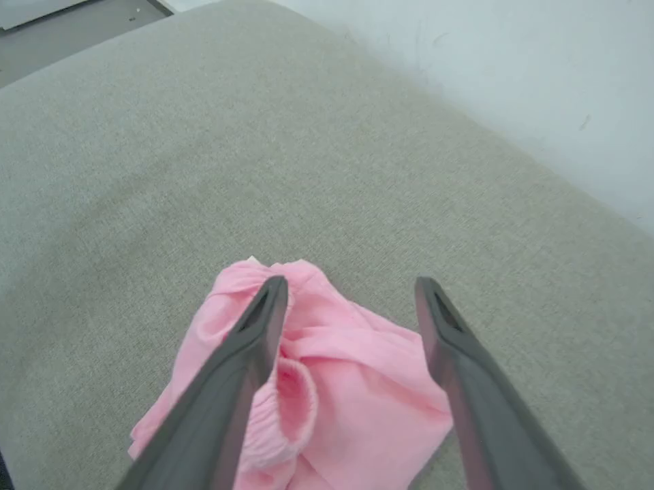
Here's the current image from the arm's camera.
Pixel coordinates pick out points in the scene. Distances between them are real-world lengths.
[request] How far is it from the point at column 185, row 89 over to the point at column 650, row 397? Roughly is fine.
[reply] 49 centimeters
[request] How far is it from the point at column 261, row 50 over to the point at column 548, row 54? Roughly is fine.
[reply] 34 centimeters
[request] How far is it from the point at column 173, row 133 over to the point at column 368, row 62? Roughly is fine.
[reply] 25 centimeters
